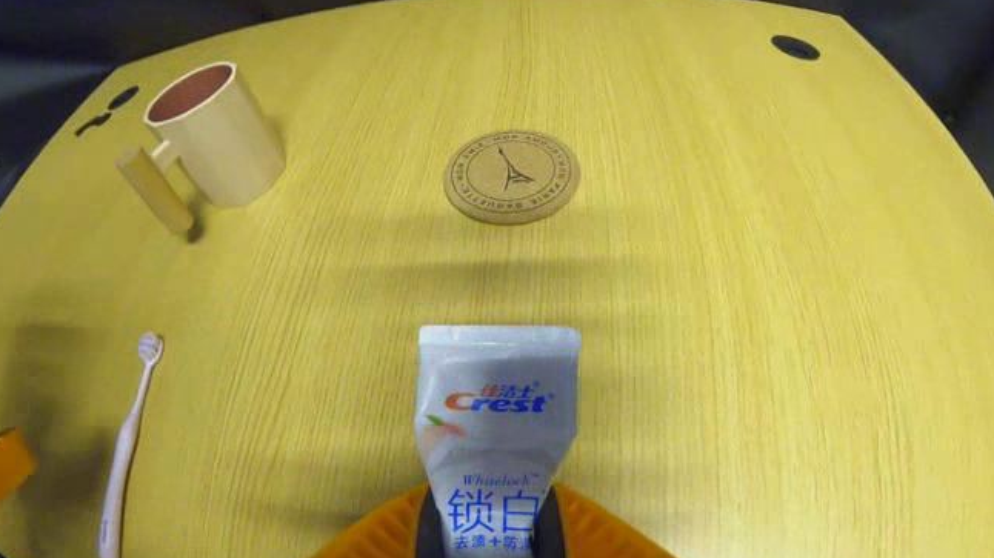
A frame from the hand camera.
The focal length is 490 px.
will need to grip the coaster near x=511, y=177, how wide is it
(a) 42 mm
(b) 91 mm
(b)
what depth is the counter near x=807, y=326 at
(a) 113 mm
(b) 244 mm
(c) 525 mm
(b)
